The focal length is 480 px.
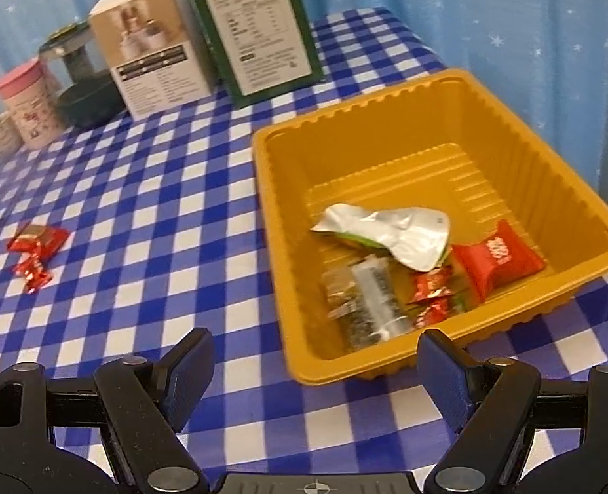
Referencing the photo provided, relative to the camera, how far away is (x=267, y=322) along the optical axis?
366 mm

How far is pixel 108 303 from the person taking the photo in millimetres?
428

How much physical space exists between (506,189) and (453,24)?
0.605 metres

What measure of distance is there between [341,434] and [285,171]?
0.243m

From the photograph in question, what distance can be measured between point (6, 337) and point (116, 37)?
43.1cm

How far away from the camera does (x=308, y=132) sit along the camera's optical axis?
0.439 meters

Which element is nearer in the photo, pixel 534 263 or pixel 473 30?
pixel 534 263

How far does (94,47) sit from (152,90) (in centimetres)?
13.9

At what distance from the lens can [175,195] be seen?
1.701 feet

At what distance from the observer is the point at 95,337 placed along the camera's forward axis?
401 millimetres

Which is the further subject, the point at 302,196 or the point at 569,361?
the point at 302,196

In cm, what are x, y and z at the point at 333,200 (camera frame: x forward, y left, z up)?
(44.4, -2.6, 4.2)

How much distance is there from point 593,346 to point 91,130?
2.434ft

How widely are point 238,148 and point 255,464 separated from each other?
1.198 feet

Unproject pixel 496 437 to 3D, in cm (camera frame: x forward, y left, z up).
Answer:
(6.7, -2.9, -2.9)

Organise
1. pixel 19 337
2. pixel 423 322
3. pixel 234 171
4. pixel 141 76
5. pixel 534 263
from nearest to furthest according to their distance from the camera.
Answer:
pixel 423 322
pixel 534 263
pixel 19 337
pixel 234 171
pixel 141 76

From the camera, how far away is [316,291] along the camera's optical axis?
1.082 feet

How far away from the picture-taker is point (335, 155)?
451 mm

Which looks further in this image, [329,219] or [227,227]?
[227,227]

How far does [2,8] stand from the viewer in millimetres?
888

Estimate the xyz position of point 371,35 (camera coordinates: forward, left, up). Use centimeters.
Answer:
(69.0, -10.1, 31.8)

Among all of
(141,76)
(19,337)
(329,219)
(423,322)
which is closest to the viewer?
(423,322)

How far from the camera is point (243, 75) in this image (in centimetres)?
59.3
